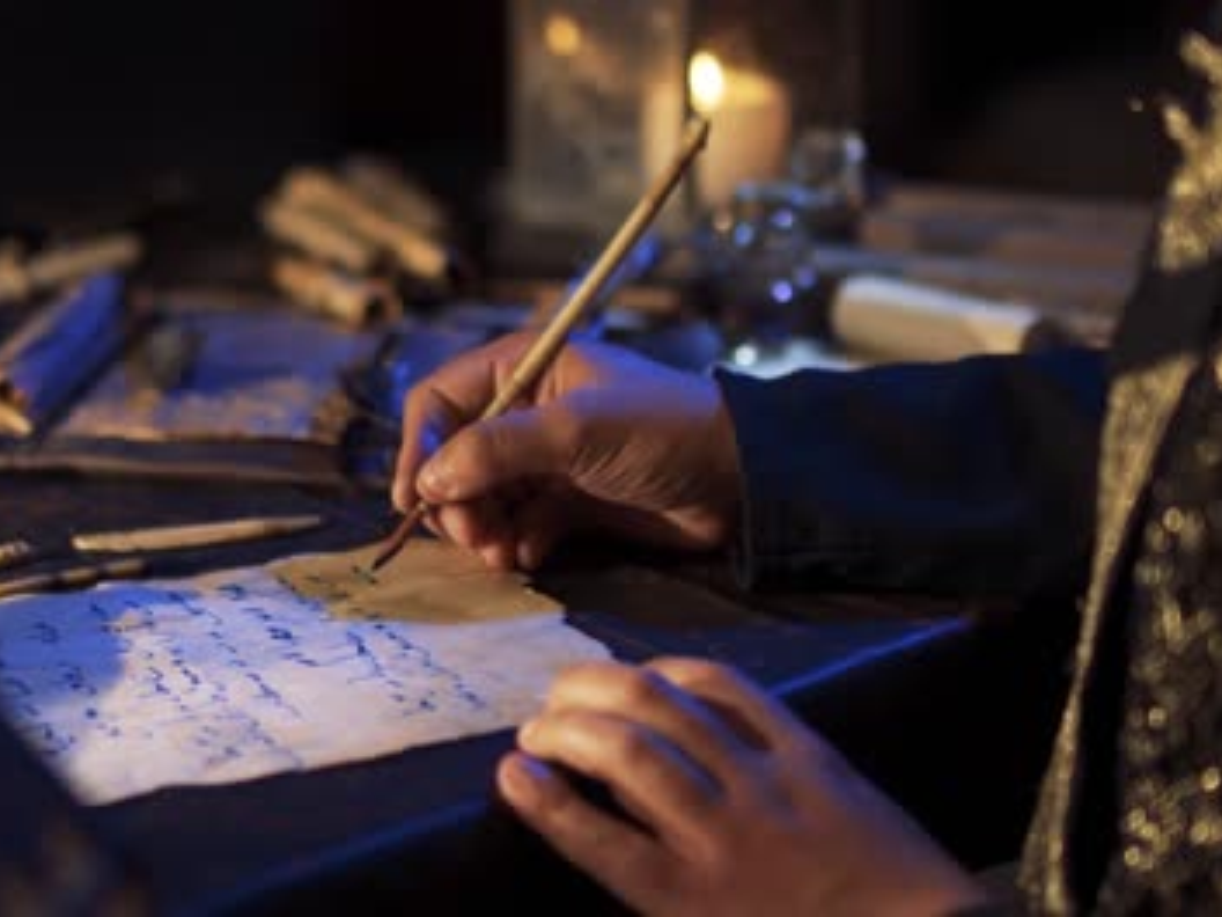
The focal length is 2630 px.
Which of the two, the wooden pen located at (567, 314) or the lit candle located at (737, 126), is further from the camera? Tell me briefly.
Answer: the lit candle
